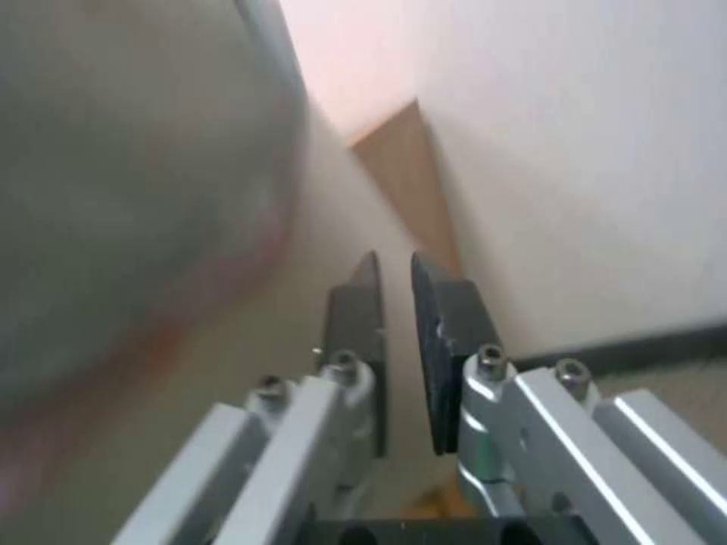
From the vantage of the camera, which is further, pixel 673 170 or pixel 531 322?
pixel 531 322

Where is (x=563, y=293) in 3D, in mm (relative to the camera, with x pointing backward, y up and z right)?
(-605, -28, 328)

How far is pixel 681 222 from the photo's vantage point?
52.5cm

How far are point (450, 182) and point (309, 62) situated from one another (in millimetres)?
280

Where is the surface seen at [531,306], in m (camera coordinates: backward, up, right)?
(-0.629, -0.047, 0.285)

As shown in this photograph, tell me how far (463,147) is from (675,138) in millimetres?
280

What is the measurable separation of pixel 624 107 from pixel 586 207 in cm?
11.2

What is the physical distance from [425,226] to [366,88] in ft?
0.704

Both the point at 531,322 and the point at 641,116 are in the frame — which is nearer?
the point at 641,116

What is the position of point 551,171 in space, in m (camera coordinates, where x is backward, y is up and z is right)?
(-0.554, 0.113, 0.282)

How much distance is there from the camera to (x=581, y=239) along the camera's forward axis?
0.571 meters

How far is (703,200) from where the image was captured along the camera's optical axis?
1.670ft

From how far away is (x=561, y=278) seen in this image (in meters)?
0.598

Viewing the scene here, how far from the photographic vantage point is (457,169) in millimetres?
596

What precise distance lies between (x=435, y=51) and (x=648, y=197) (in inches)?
13.69

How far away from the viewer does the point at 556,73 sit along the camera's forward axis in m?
0.514

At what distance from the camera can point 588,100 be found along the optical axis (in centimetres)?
51.3

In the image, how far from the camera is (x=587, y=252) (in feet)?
1.882

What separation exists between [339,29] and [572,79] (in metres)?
0.348

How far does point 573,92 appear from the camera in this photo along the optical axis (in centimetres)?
51.5
